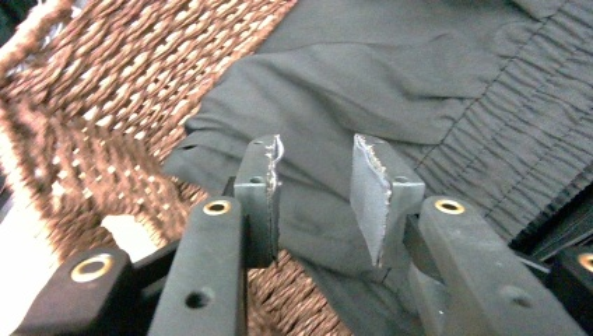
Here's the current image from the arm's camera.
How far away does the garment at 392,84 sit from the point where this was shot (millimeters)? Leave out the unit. 156
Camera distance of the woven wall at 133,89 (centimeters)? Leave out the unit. 20.7
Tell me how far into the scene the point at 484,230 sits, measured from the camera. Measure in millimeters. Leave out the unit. 66
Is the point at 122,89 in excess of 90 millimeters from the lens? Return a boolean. true
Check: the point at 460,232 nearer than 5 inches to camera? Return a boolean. true
